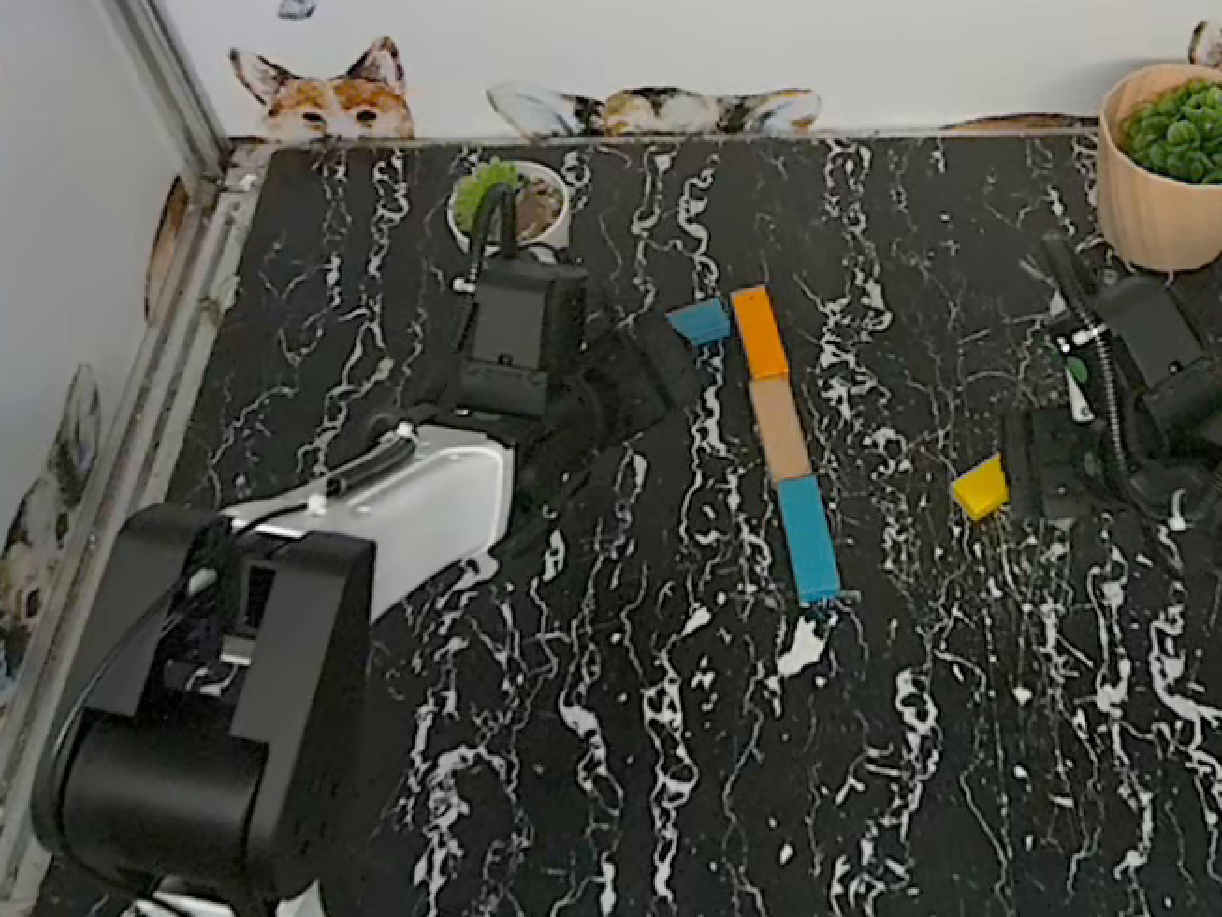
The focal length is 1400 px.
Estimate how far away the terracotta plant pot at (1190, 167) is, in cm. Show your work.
True size: about 16.2 cm
Edges: (1190, 66), (1190, 268)
Apparent size = 268 - 66 = 202 px
Depth = focal length * true size / apparent size = 1400 * 16.2 / 202 = 112.3 cm
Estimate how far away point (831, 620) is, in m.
0.95
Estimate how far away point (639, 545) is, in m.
0.99
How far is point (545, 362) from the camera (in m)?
0.78
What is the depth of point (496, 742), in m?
0.90
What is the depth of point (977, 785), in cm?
87.9
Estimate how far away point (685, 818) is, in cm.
86.7
